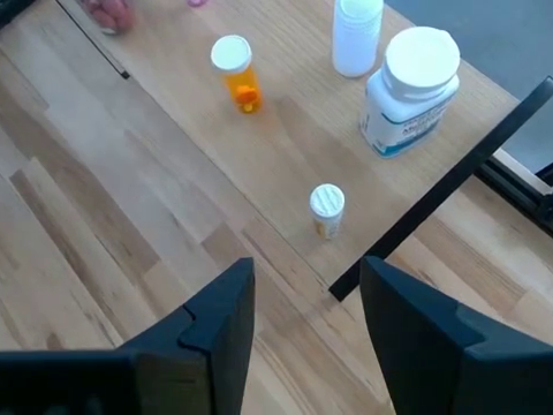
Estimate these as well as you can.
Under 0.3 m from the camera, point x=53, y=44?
No
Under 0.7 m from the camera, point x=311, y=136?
Yes
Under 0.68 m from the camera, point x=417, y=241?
Yes
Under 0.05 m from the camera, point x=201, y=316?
No
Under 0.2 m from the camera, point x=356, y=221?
No
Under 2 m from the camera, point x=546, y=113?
Yes
